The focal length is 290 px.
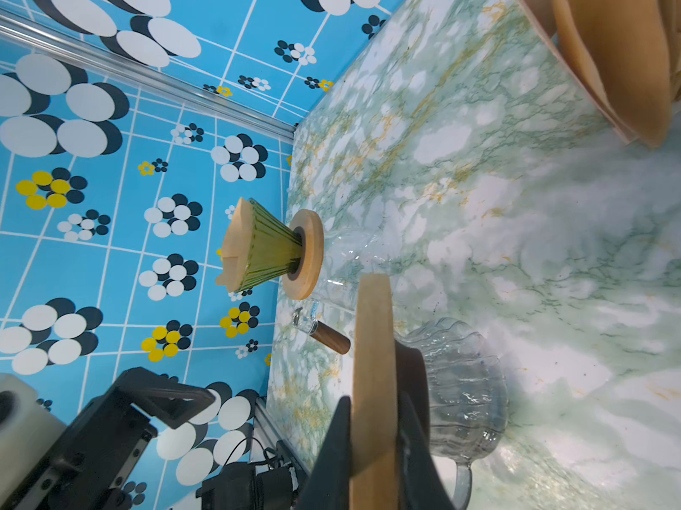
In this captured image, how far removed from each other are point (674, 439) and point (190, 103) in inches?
38.43

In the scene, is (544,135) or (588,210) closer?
(588,210)

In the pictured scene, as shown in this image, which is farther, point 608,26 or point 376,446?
point 608,26

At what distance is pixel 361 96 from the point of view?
501 millimetres

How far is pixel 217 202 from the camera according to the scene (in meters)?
0.807

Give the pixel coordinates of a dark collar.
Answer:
[416,383]

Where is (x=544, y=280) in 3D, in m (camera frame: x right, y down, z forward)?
(0.158, 0.018, 0.206)

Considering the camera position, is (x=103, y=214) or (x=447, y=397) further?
(x=103, y=214)

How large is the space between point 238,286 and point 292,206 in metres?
0.496

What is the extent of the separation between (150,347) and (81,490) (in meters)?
0.550

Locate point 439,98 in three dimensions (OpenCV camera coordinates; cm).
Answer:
(12.0, -17.7, 32.9)

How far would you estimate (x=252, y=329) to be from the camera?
0.831m

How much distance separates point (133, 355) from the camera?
0.705 metres

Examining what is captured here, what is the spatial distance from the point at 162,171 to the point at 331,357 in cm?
61.2

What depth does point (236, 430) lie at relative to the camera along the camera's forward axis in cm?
80.1

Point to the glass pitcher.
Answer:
(458, 383)

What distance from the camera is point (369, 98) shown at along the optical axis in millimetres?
478

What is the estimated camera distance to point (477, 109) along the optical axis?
27.9cm

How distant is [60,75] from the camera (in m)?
0.666
